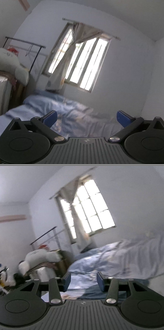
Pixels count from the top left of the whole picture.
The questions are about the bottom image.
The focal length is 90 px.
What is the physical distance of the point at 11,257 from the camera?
1.683 metres

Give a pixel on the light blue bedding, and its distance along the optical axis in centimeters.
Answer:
(121,259), 92.9 centimeters

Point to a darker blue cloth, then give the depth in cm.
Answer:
(95, 292), 65.0 cm

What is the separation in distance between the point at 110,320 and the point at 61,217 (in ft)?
6.488

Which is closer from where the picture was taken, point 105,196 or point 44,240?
point 105,196

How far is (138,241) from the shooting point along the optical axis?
3.330 ft

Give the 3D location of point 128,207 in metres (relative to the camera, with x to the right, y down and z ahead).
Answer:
(0.689, -0.612, 1.204)

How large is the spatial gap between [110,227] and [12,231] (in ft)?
7.377

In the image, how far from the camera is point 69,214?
184.1 centimetres

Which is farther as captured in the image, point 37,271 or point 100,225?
point 100,225

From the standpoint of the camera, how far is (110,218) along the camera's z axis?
1.477 m

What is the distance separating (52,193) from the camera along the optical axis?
184.0 cm

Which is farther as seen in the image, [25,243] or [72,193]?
[25,243]

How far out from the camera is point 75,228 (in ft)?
5.231

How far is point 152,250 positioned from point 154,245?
58 millimetres

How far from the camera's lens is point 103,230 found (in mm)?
1508

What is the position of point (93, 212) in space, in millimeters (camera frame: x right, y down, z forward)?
(204, -642, 1613)

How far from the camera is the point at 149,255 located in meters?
0.738

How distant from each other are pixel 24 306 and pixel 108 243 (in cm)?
151.2
